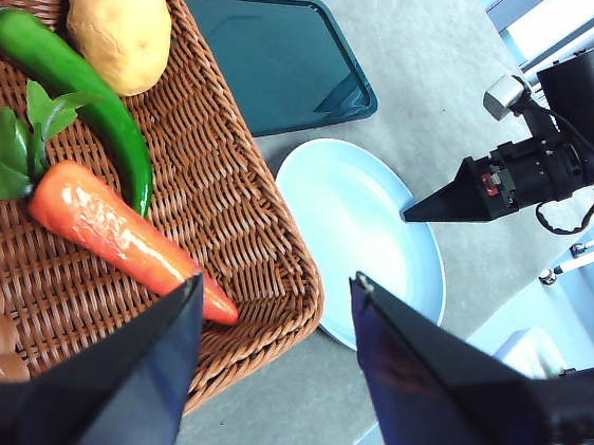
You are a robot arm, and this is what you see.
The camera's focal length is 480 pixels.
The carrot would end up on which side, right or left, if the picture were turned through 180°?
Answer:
Right
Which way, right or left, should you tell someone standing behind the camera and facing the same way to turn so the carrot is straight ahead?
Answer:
Left
